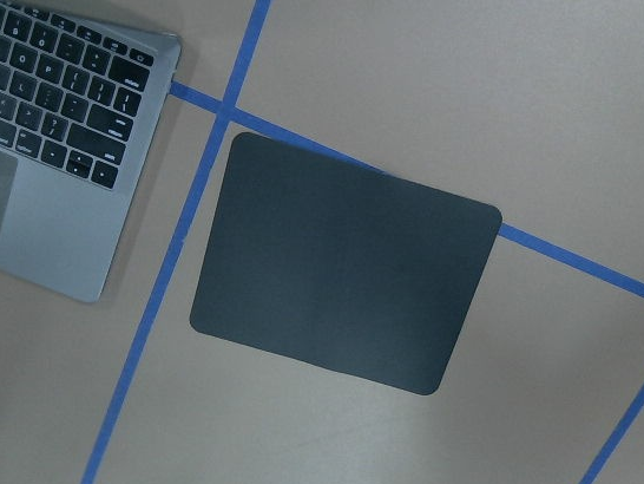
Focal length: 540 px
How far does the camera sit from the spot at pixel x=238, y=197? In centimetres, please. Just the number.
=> 41.3
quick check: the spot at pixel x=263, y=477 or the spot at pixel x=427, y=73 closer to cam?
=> spot at pixel x=427, y=73
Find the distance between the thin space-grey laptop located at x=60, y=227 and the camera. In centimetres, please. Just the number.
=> 41.9
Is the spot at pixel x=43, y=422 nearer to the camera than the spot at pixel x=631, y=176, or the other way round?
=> spot at pixel x=631, y=176
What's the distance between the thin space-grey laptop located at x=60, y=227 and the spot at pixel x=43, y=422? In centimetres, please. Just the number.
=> 17.8
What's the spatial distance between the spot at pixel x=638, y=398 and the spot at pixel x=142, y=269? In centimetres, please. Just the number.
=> 41.5
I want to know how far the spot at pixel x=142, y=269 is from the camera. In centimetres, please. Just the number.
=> 43.2
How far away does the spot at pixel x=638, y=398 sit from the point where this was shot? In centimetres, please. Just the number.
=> 43.8
